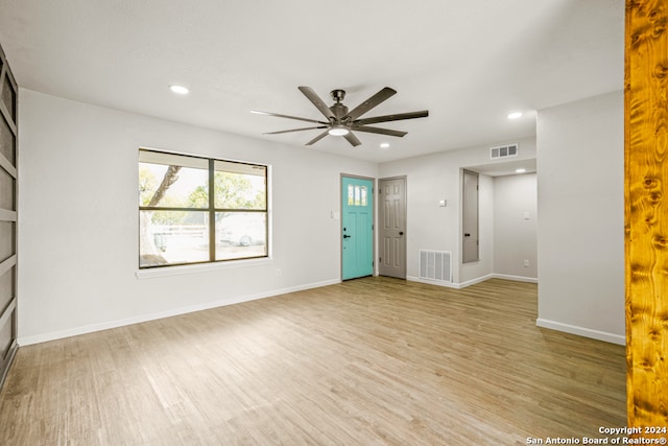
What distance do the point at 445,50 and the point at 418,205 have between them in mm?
4083

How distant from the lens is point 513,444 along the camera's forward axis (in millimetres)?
1652

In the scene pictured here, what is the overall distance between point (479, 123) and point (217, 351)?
440cm

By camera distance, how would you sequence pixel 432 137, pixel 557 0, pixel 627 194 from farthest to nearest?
1. pixel 432 137
2. pixel 557 0
3. pixel 627 194

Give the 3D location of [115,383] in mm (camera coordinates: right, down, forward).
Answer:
(-1763, 1296, 2314)

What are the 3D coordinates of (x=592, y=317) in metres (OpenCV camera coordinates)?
(2.89, 1.05, 3.21)

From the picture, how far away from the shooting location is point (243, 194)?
480 centimetres

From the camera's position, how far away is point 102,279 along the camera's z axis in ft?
11.3

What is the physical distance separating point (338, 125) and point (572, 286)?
328 cm

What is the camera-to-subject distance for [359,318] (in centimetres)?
384

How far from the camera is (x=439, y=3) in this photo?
72.4 inches

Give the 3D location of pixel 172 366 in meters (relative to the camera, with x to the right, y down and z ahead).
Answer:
(-1.45, 1.29, 2.58)

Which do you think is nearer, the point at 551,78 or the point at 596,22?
the point at 596,22

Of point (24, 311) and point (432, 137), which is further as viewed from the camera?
point (432, 137)

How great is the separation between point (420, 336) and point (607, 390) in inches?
59.6

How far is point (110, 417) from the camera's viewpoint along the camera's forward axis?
6.28 feet

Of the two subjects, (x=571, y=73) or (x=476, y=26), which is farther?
(x=571, y=73)

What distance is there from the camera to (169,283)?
3.95 m

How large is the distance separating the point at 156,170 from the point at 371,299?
3743 mm

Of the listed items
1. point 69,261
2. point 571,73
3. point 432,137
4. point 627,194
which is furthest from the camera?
point 432,137

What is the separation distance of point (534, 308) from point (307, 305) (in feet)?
11.1

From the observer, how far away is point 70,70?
264 centimetres

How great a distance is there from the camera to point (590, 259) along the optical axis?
10.6ft
